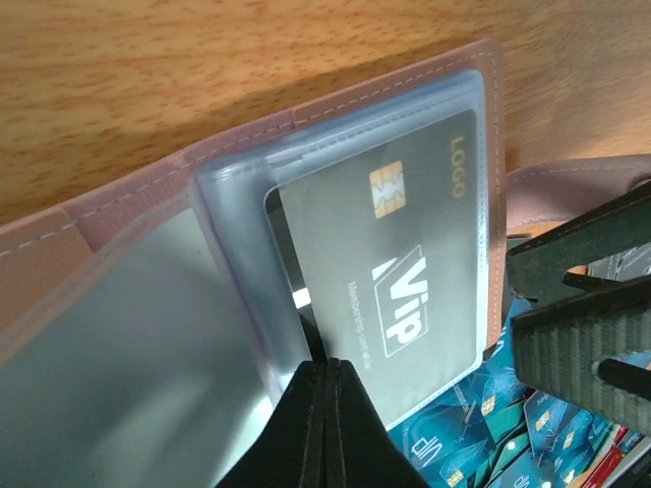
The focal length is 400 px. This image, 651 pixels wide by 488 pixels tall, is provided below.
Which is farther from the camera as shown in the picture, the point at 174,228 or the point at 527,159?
the point at 527,159

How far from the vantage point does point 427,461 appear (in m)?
0.171

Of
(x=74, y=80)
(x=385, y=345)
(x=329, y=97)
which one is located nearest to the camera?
(x=74, y=80)

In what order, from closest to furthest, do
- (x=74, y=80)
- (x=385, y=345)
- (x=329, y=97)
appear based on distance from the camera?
(x=74, y=80) → (x=329, y=97) → (x=385, y=345)

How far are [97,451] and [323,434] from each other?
0.052 m

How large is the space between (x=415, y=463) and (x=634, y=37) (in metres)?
0.174

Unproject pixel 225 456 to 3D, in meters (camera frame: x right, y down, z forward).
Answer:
(-0.025, 0.055, 0.101)

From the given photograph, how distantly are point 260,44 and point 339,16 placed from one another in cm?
1.7

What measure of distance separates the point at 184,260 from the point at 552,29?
0.112m

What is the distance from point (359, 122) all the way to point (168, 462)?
0.089 m

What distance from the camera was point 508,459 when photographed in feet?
0.694

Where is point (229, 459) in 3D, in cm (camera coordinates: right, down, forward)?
(-2.4, 5.6, 10.2)

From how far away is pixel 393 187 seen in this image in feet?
0.284

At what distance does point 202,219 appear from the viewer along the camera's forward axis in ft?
0.238

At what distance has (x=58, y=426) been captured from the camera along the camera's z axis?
76mm

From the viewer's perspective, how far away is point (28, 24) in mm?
56

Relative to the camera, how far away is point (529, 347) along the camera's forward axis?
8.0 cm

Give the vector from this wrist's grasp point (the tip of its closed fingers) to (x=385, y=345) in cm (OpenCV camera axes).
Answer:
(1.6, -0.7, 0.9)

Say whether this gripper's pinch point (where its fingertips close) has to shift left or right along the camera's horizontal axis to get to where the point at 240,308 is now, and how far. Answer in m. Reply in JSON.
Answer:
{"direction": "left", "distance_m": 0.018}

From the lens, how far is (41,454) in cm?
7.6

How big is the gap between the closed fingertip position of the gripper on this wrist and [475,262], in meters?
0.054

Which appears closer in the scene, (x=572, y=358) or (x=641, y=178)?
(x=572, y=358)

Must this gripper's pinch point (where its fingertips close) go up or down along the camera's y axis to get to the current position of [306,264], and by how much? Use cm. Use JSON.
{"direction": "up", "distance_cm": 2.9}

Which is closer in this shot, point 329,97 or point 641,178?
point 329,97

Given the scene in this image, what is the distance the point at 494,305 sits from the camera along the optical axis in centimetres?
13.4

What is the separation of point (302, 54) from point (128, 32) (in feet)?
0.100

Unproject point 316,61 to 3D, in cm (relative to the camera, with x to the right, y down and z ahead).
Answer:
(-0.1, -3.5, 7.8)
